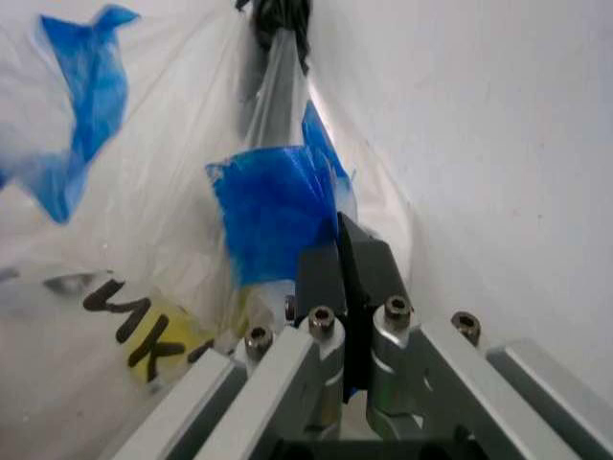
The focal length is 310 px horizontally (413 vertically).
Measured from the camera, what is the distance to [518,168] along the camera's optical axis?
277mm

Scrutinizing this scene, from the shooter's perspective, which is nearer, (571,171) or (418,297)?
(571,171)

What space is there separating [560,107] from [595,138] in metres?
0.03

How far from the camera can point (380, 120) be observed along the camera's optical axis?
0.991 ft

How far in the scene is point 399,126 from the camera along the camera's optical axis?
0.979 feet

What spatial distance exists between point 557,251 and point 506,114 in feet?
0.35

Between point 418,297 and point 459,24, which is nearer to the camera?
point 459,24

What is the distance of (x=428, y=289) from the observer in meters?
0.33

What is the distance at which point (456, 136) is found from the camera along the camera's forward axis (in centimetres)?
28.6

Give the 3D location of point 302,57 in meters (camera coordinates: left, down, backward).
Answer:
(0.002, -0.119, -0.282)

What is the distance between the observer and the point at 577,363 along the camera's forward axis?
300mm

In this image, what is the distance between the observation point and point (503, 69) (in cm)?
26.3

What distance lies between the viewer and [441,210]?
1.001ft

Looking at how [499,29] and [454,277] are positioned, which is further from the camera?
[454,277]

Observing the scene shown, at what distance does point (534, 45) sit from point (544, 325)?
0.637 feet

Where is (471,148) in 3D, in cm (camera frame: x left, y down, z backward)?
(-15.3, -5.9, -28.4)

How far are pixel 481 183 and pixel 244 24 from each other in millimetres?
259

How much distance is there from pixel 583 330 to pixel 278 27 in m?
0.35

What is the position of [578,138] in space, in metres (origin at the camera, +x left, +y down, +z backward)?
(-0.229, -0.060, -0.259)

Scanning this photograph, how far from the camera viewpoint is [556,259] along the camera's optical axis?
28.5cm

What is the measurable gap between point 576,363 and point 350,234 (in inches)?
12.50
